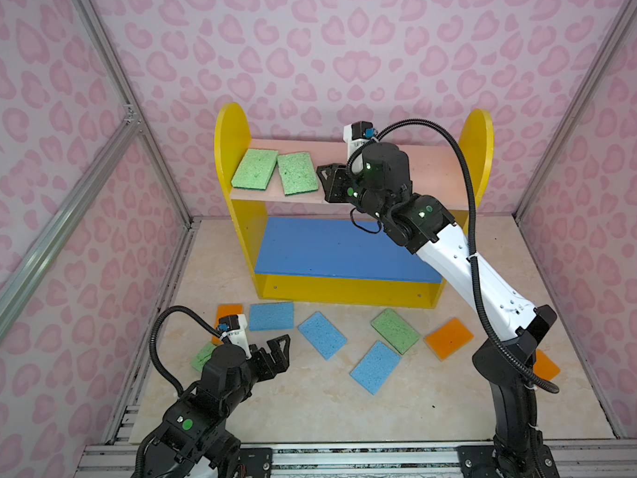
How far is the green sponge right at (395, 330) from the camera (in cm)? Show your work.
Edge pixels: (378, 314), (412, 347)
Actual size ≈ 12.2 cm
Size in pixels = sqrt((412 - 378)^2 + (347 - 314)^2) = 47 px
Focal length ≈ 350 px
Depth = focal length * actual size / size in pixels = 350 * 12.2 / 47 = 90.9 cm
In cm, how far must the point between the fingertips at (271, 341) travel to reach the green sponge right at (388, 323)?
33.2
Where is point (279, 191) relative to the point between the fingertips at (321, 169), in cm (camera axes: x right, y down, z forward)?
-8.7, 4.5, 0.2
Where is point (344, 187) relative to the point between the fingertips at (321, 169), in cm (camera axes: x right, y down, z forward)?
4.3, 5.2, -8.8
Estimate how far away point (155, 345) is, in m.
0.538
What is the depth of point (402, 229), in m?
0.517
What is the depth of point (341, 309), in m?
0.999
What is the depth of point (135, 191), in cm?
98.0
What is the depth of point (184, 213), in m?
1.220
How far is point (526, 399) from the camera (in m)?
0.578
